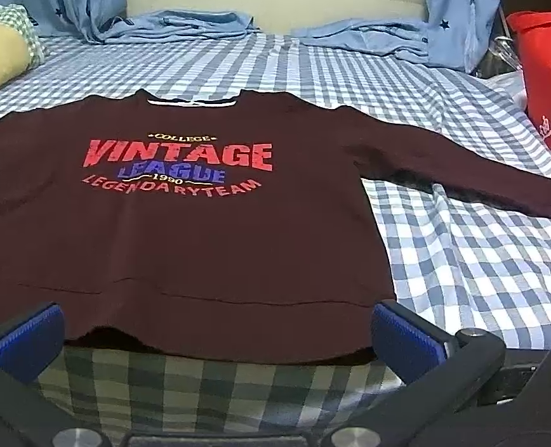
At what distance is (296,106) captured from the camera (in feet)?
2.762

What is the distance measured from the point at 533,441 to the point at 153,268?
0.401 meters

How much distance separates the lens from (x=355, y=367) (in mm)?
362

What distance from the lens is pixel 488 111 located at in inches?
37.19

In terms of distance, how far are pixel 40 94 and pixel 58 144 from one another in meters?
0.383

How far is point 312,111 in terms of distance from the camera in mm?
829

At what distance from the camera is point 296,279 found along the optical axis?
426 mm

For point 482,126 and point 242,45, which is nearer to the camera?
point 482,126

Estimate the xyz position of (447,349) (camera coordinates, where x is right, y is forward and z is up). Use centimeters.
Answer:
(3.6, 9.2, -2.6)

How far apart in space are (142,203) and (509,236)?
0.433 meters

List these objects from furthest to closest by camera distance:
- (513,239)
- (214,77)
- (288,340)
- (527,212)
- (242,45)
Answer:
(242,45) > (214,77) > (527,212) > (513,239) > (288,340)

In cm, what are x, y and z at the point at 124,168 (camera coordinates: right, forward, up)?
(-20.6, 62.5, 7.4)

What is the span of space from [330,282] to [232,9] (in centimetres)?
147.5

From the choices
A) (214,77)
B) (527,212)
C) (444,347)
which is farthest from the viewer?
(214,77)

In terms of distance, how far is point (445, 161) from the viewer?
674mm

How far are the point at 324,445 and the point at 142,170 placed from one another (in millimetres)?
592

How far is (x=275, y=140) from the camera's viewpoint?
2.379 ft

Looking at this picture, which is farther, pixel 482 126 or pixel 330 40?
pixel 330 40

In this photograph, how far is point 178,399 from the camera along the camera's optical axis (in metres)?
0.379

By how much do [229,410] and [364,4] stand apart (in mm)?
1575

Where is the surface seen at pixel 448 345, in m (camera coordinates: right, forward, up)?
(0.037, 0.093, -0.026)

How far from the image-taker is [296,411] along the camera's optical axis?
1.253 ft

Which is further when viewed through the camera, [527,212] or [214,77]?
[214,77]
